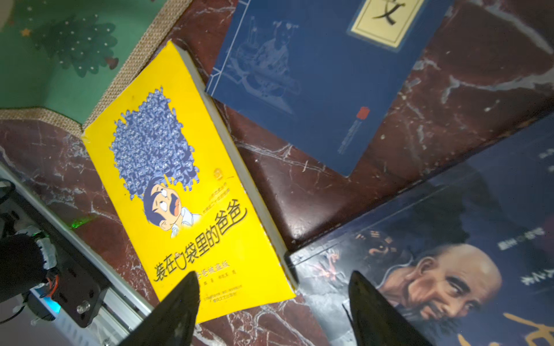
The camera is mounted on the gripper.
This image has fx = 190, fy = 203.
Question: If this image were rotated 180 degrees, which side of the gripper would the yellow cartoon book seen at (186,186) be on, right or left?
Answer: Right

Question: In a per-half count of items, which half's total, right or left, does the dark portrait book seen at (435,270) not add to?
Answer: Left

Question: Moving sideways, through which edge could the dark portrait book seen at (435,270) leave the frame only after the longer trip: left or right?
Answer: Left

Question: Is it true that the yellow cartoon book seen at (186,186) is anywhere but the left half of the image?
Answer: No

